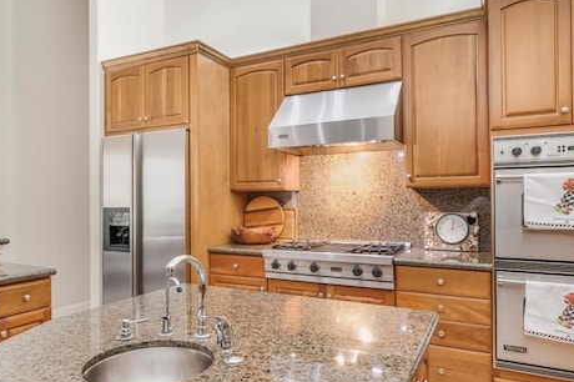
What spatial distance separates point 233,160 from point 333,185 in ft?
2.84

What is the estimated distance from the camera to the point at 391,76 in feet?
9.81

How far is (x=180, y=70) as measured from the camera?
3284 mm

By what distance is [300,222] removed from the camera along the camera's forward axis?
3.63m

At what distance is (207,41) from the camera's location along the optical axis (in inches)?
163

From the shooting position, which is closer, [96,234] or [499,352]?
[499,352]

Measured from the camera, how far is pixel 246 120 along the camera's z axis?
3524mm

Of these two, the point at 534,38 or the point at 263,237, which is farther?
the point at 263,237

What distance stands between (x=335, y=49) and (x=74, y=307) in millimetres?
3876

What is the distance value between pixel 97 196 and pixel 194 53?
56.5 inches

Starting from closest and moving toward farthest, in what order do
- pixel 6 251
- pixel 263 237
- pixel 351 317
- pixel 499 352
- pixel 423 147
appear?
pixel 351 317 → pixel 499 352 → pixel 423 147 → pixel 263 237 → pixel 6 251

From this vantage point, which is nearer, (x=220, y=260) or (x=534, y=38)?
(x=534, y=38)

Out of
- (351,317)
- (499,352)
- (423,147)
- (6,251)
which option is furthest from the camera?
(6,251)

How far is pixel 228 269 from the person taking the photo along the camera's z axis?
3194 mm

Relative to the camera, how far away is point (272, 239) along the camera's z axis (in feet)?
11.5

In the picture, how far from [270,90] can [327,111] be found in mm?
615

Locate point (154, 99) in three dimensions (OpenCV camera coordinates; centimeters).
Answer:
(-108, -74, 339)

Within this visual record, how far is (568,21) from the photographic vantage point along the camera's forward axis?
2340 mm

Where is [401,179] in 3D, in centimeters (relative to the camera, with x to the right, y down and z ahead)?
(87, -9, 325)

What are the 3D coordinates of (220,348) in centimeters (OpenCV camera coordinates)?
(-18, 42, 110)

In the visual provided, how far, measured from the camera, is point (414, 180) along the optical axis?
9.58ft

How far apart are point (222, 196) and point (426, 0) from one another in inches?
86.2

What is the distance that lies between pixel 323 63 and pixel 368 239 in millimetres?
1409
